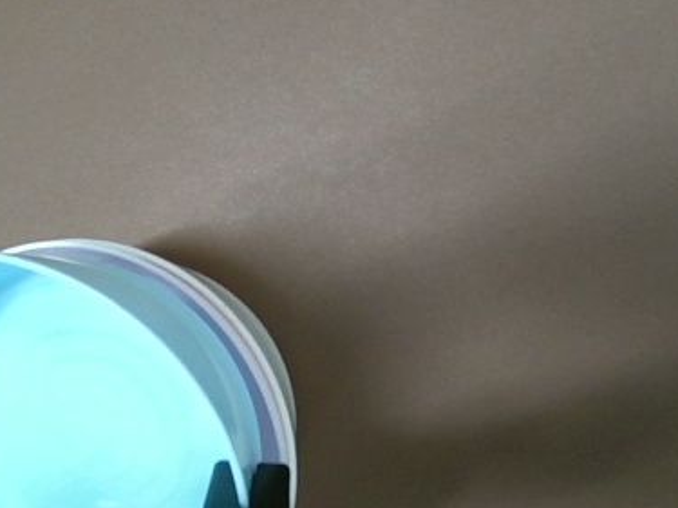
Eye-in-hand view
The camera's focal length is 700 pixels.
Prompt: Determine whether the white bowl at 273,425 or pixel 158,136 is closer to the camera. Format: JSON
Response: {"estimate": "white bowl at 273,425"}

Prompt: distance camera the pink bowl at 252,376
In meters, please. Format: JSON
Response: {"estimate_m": 0.176}

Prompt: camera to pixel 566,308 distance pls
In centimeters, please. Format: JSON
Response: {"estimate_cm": 21.0}

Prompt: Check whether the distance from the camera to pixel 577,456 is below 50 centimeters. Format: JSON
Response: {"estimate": true}

